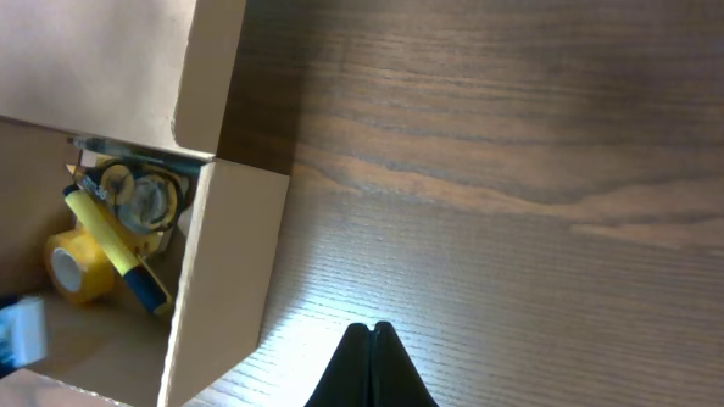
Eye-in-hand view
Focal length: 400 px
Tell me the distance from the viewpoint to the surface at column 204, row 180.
Approximately 20 centimeters.

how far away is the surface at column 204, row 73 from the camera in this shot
The depth is 17 centimeters.

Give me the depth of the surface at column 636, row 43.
It's roughly 24 centimeters from the lens.

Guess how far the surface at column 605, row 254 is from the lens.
It's roughly 24 centimeters from the lens.

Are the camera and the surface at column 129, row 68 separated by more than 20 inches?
No

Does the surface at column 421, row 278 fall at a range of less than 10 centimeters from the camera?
No

